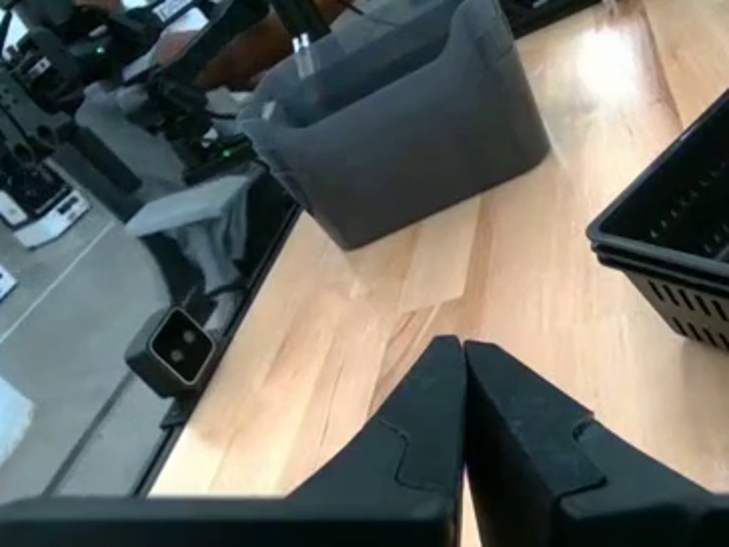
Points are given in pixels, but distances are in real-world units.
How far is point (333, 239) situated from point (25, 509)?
18.32 inches

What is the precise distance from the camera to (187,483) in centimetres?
38.4

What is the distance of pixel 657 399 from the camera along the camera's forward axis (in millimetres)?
256

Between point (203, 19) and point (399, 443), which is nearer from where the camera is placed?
point (399, 443)

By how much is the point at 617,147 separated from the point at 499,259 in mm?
115

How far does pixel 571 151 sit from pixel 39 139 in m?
0.57

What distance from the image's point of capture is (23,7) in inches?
28.47

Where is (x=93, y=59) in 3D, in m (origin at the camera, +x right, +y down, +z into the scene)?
(-0.315, -0.251, 0.767)

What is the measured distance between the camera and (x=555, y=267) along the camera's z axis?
1.161ft

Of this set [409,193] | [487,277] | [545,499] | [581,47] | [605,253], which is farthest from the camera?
[581,47]

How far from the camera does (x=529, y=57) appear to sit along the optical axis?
616 millimetres

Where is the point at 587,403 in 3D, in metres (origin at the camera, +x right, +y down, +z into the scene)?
(0.096, 0.055, 0.274)

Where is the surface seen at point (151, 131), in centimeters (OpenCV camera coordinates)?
(-26.8, -18.1, 83.3)

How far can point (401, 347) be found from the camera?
0.37m

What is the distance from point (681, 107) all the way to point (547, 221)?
0.12m

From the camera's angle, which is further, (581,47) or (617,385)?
(581,47)

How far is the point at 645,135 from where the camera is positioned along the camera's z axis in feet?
1.33

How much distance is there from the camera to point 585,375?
0.28 meters

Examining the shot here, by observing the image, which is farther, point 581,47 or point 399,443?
point 581,47

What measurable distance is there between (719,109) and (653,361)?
0.11 metres

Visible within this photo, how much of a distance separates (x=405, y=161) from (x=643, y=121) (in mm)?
163

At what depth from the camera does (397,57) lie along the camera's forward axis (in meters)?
0.50

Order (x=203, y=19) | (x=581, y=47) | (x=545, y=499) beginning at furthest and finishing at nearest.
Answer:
(x=203, y=19) > (x=581, y=47) > (x=545, y=499)
